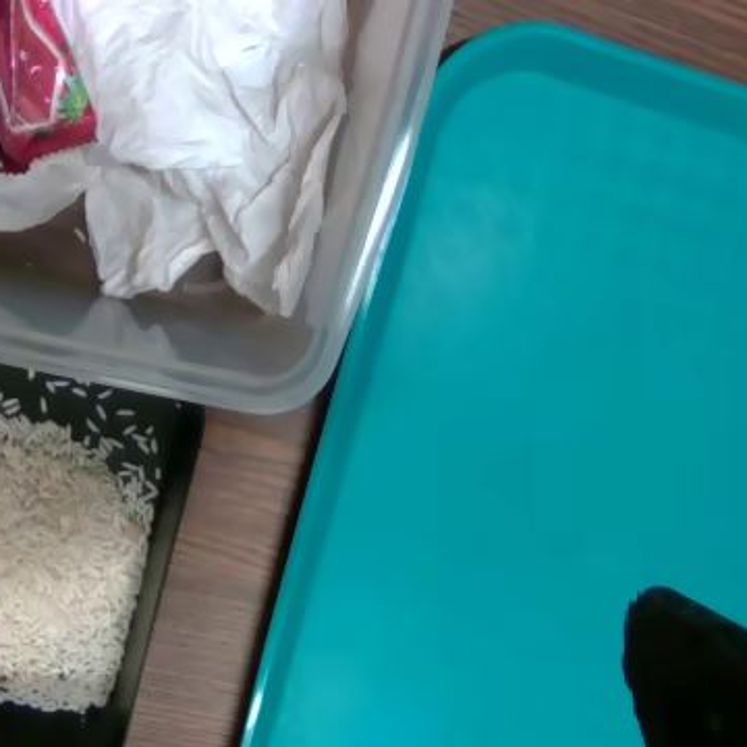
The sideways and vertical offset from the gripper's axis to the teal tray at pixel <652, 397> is 15 centimetres right and 7 centimetres down.
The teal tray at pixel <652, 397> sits 26 centimetres from the gripper's fingertips.
